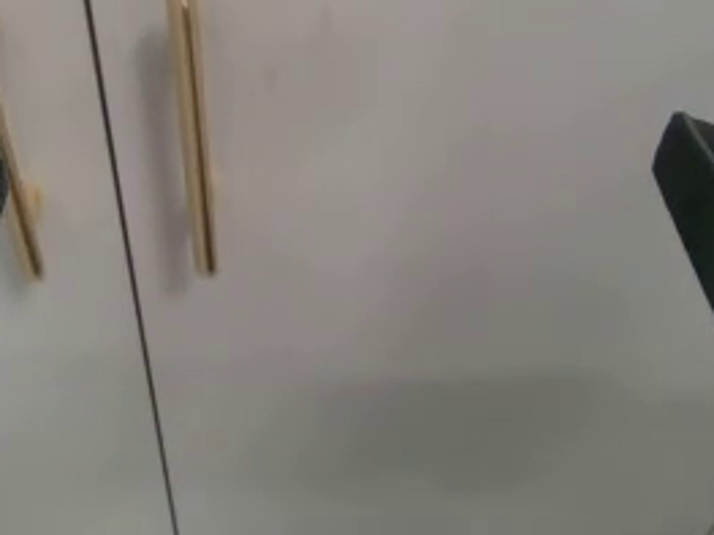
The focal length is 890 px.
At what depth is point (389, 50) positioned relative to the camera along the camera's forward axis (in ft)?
1.138

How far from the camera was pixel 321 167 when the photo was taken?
0.394m

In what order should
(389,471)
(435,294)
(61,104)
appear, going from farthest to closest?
1. (389,471)
2. (435,294)
3. (61,104)

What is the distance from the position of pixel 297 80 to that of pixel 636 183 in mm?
173

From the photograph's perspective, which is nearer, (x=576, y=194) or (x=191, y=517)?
(x=576, y=194)

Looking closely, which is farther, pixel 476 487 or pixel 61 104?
pixel 476 487

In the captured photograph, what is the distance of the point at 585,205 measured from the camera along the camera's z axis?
0.432 metres

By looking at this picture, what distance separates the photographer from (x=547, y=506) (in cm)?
68.1

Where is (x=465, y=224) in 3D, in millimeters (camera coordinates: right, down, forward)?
(51, -22, 434)

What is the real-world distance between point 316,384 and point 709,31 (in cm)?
28.7

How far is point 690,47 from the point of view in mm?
364

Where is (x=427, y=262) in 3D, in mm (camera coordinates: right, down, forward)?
(34, -3, 452)

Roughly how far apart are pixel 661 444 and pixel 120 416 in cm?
35.7

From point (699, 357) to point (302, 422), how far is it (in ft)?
0.783

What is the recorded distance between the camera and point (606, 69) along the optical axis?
368mm

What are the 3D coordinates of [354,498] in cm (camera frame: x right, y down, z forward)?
(-0.4, 16.3, 64.6)

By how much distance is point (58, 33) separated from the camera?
32.3 cm

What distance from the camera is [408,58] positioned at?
1.153 feet

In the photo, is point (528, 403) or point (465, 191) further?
point (528, 403)

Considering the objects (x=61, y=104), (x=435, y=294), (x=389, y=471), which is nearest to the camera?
(x=61, y=104)

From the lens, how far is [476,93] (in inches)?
14.57

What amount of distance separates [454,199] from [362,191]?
45mm

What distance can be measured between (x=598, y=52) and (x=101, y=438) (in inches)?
14.83
